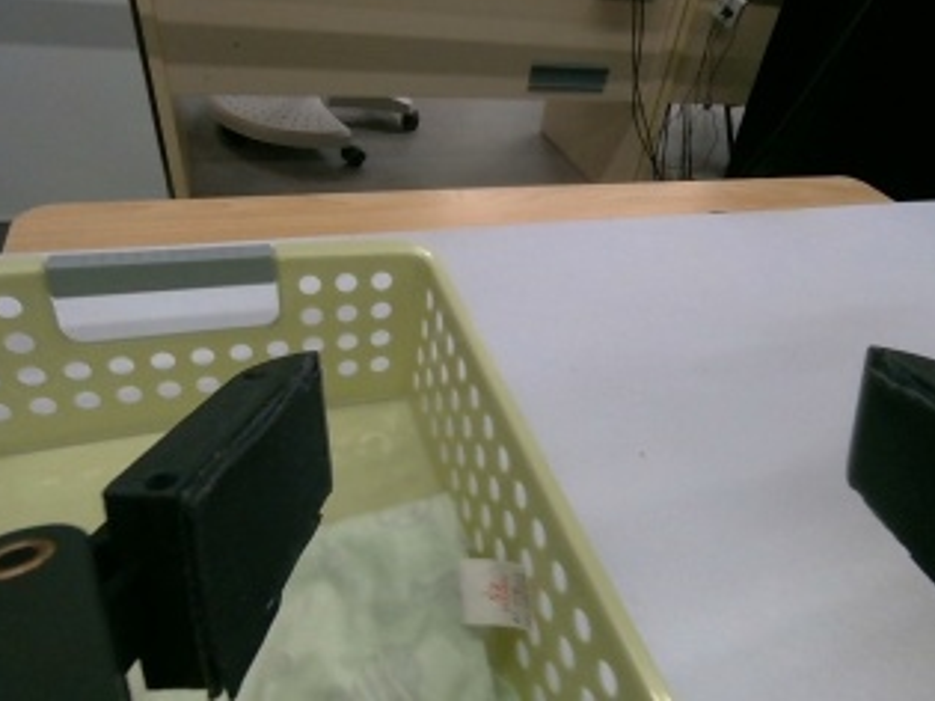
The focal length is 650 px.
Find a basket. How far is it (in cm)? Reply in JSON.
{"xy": [37, 399], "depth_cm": 25.3}
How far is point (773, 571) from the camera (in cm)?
28.1
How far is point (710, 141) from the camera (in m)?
1.982
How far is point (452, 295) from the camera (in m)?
0.257
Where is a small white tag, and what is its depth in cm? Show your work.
Position in the image: (491, 580)
Edge pixels: (495, 562), (495, 625)
Apparent size = 625 - 562 = 63 px
Actual size ≈ 2.0 cm
Distance = focal length * actual size / apparent size = 650 * 2.0 / 63 = 20.6 cm
